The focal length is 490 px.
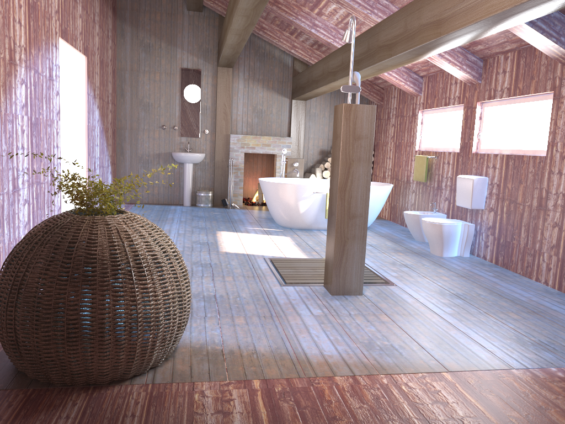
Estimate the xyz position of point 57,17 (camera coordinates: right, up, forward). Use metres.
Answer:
(-2.27, 1.96, 4.94)

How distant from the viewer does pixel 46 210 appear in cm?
476

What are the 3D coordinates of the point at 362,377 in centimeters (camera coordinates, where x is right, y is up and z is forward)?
(41, -84, 248)

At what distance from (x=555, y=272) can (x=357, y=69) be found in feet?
9.26

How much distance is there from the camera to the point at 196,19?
8516 mm

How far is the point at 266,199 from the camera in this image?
6.87 meters

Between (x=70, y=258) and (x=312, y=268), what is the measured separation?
9.01ft

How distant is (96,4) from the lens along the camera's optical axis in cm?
670

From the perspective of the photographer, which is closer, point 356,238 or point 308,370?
point 308,370

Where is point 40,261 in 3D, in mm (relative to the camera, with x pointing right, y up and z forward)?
(-1090, -222, 2200)

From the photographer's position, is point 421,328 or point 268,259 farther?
point 268,259

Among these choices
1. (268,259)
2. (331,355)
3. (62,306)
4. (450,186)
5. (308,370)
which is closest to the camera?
(62,306)

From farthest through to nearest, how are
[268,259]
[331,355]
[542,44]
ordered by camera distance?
[268,259] > [542,44] > [331,355]

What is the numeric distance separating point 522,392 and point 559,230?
7.78 ft

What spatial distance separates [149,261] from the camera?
2.34m

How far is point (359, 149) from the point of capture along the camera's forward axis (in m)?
3.70

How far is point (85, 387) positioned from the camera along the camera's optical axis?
2.25 metres

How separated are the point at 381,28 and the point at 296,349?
331cm

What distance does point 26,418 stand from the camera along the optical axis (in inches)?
78.2

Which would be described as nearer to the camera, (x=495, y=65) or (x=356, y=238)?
(x=356, y=238)

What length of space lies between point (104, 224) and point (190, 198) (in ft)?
21.0

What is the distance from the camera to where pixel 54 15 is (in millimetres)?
4865

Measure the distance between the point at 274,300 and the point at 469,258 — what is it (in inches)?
110
